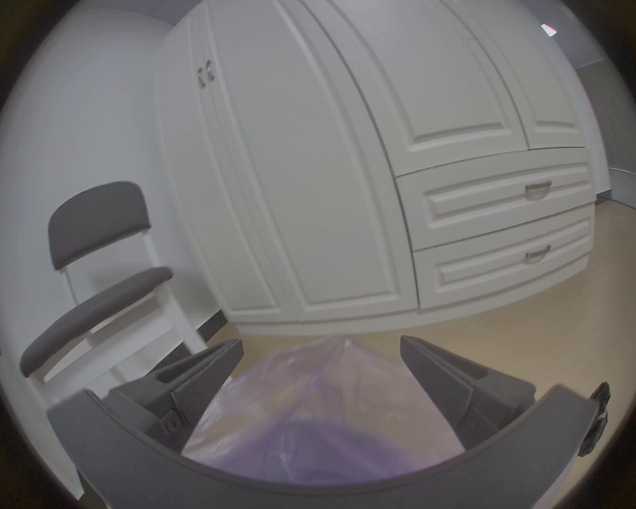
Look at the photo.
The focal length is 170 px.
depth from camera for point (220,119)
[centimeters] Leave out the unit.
40.3
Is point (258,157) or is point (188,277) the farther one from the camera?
point (188,277)
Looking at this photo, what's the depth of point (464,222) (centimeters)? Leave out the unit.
32.3
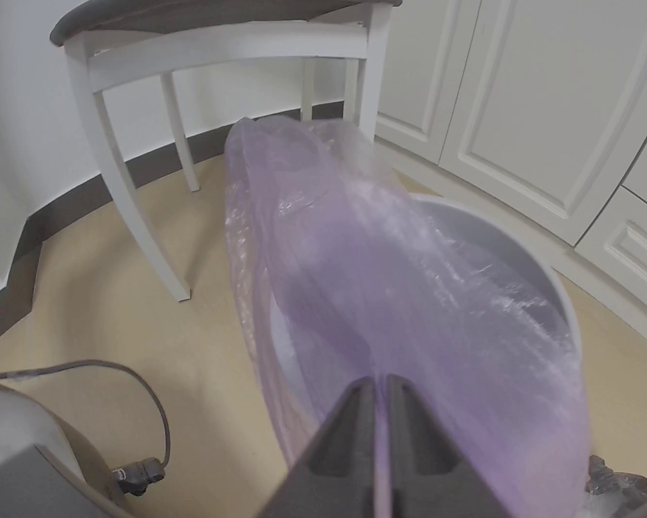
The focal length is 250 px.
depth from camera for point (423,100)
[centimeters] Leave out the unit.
53.1
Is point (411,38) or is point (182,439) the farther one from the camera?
point (411,38)
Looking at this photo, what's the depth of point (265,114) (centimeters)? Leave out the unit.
82.7
